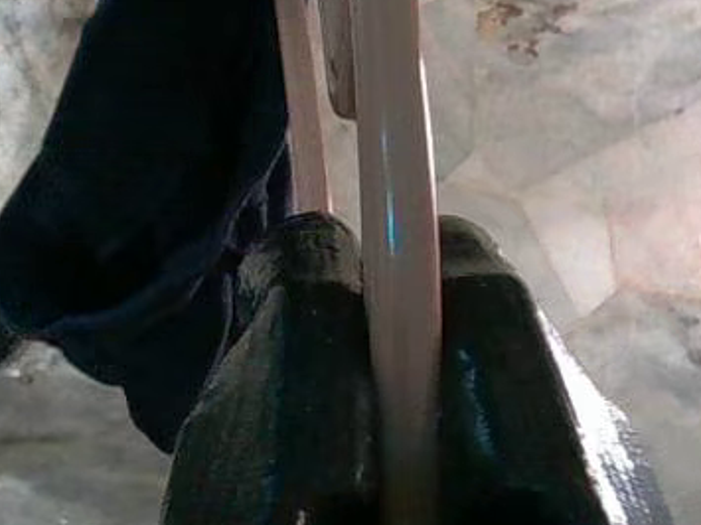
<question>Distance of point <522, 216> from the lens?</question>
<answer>98.5 cm.</answer>
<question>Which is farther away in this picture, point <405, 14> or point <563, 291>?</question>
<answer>Point <563, 291>.</answer>
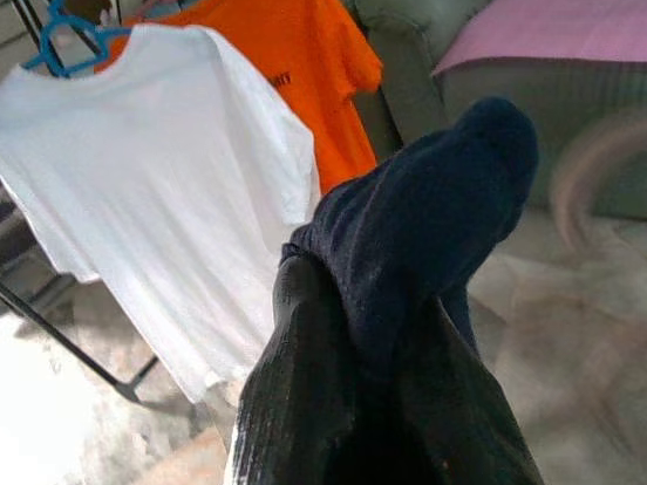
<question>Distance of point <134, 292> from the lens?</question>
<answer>79.6 cm.</answer>
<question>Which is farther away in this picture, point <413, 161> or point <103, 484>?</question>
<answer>Point <103, 484>.</answer>
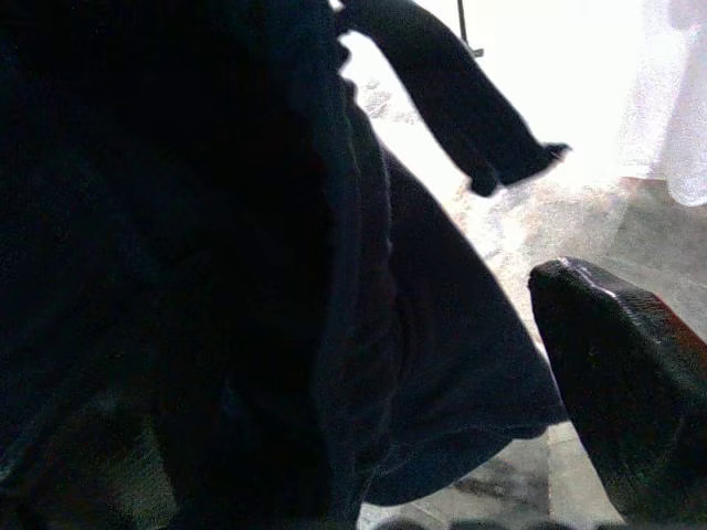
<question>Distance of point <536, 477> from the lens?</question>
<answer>62.5 cm.</answer>
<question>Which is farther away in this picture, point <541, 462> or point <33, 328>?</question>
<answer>Point <541, 462>.</answer>
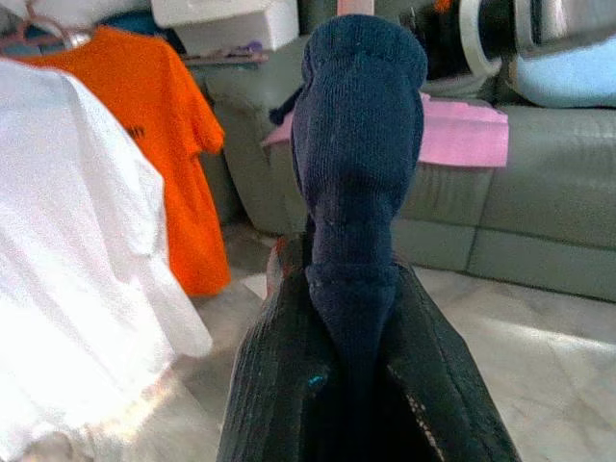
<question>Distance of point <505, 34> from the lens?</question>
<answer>27.3 cm.</answer>
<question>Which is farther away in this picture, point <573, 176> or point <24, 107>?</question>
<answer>Point <573, 176>.</answer>
